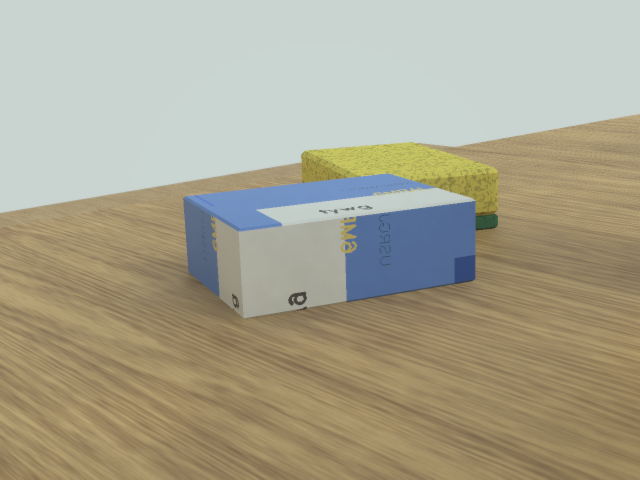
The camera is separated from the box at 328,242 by 29.8 centimetres.
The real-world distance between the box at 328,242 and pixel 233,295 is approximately 3.5 centimetres.
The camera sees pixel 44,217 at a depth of 466.8 centimetres.
